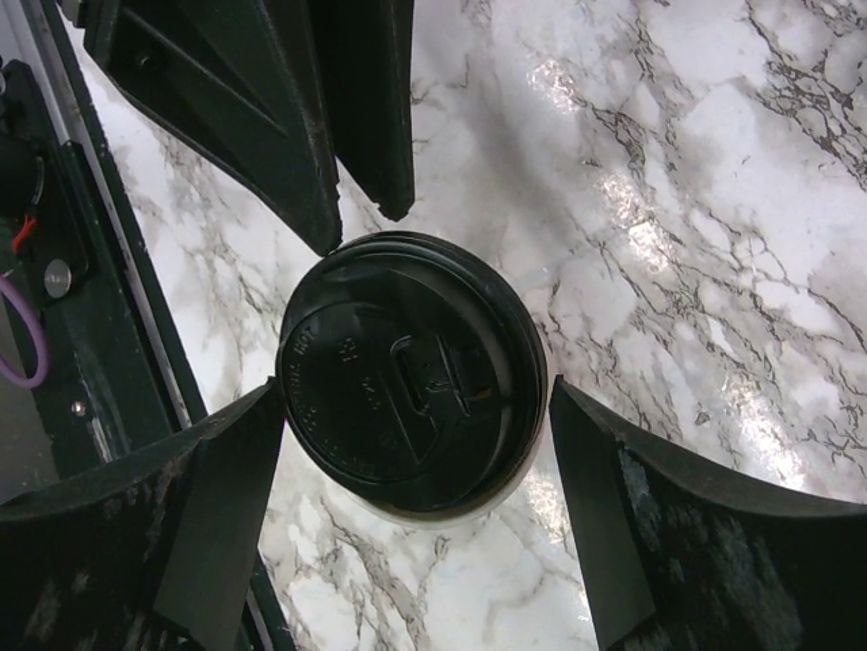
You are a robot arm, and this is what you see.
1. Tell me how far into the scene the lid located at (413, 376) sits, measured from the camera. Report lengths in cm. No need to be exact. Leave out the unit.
15
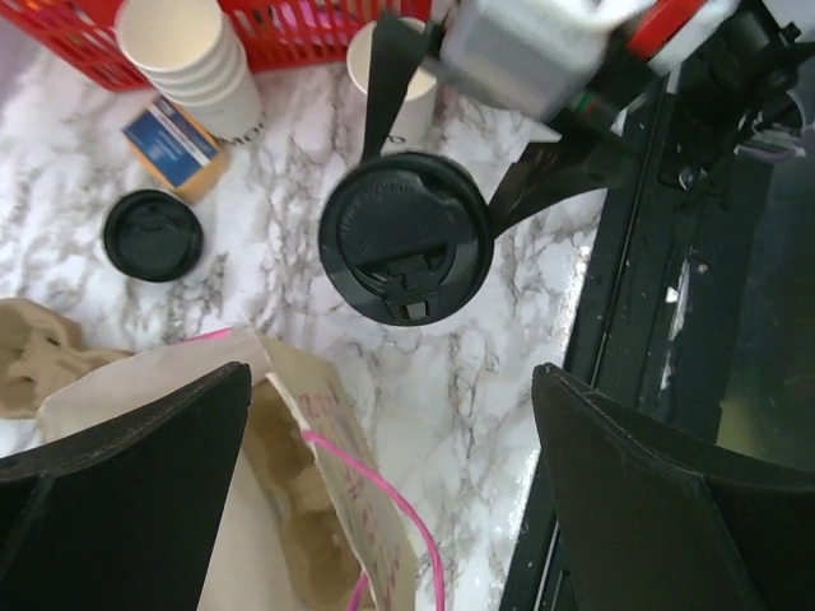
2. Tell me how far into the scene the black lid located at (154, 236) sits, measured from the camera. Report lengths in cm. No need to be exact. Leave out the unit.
52
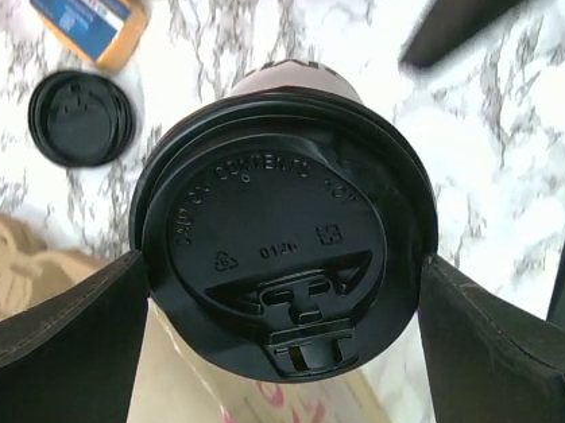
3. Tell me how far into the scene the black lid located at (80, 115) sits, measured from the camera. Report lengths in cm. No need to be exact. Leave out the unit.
50
